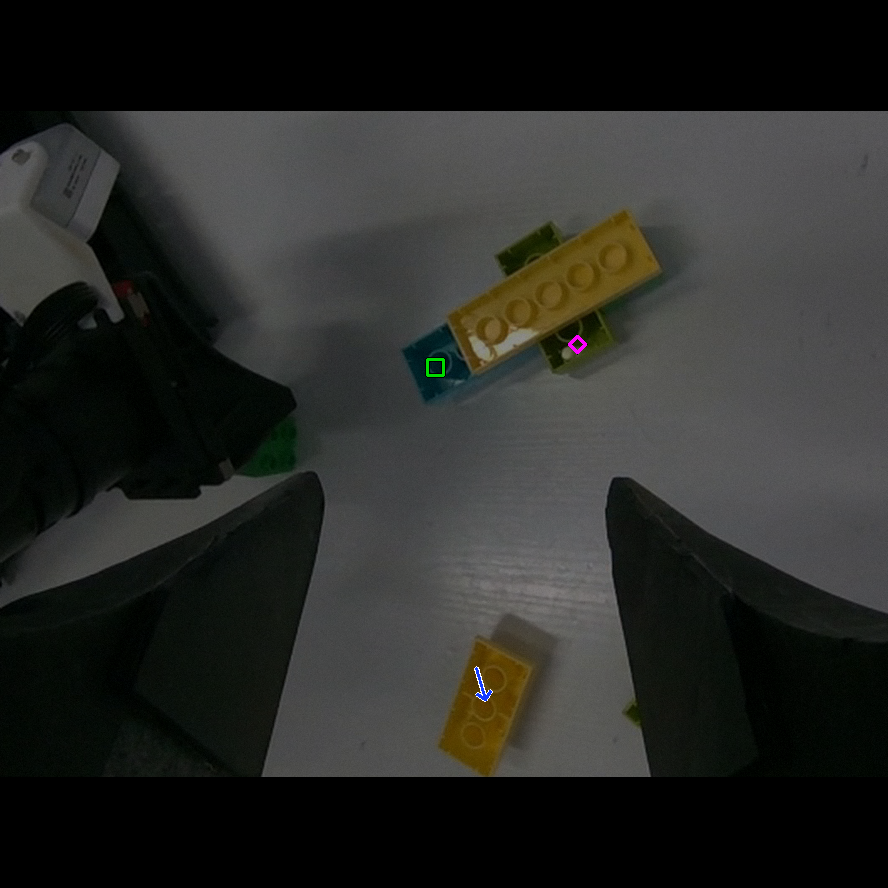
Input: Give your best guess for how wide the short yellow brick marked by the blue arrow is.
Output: 32mm wide.
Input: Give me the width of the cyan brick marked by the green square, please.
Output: Something like 27mm.
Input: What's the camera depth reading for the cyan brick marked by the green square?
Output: Roughly 328mm.
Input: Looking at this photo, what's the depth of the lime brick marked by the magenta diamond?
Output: Estimated at 306mm.
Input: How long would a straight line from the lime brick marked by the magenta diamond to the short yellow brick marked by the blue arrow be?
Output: Estimated: 178mm.
